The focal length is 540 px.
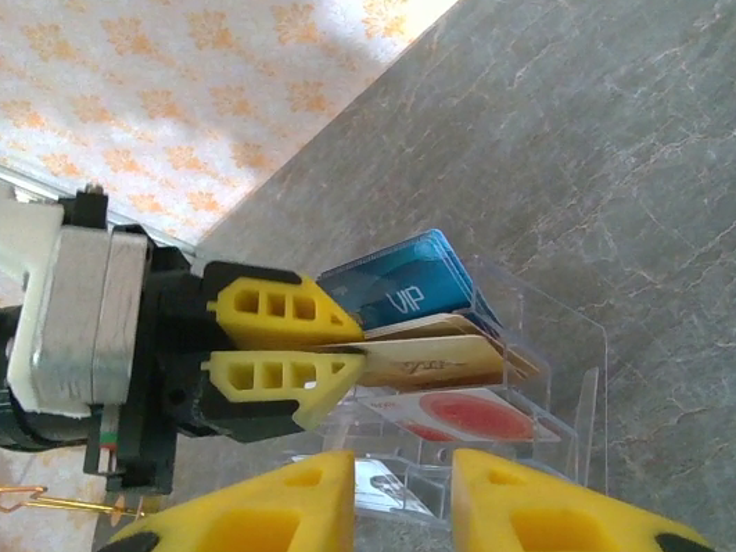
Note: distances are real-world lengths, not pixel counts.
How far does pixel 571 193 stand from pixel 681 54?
0.310ft

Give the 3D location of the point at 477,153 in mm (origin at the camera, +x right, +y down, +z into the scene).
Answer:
(82, -92, 401)

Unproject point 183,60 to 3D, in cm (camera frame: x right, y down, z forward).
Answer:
(-20.6, -24.2, 61.7)

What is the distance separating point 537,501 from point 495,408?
0.528 ft

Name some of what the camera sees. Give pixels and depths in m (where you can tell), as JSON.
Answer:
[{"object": "blue VIP card", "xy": [405, 291], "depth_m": 0.242}, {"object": "gold credit card", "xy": [433, 357], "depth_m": 0.223}, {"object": "clear acrylic tray", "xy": [574, 361]}, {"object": "red-and-white card", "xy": [474, 419], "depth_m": 0.245}]

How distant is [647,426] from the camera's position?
23.0cm

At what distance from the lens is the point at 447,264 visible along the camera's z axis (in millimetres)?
217

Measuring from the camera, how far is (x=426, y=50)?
1.722 feet

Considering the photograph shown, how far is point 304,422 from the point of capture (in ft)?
0.714

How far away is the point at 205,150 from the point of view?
74.1 cm

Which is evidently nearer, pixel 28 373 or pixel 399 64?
pixel 28 373

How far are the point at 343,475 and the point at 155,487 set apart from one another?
0.527ft

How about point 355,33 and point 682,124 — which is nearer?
point 682,124

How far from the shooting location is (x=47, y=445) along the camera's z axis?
22.9cm

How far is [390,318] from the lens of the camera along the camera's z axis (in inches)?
10.19

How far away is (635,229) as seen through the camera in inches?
10.66

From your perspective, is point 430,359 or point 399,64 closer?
point 430,359

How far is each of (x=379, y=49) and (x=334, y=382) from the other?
45.8cm
